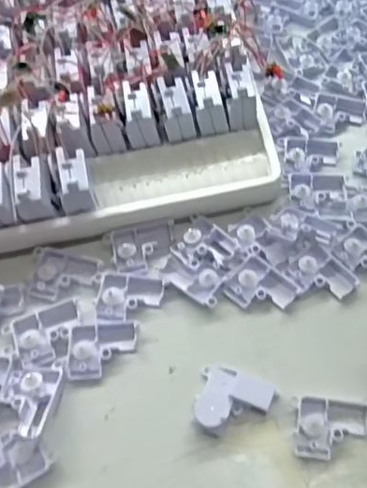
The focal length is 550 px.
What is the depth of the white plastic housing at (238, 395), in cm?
35.7
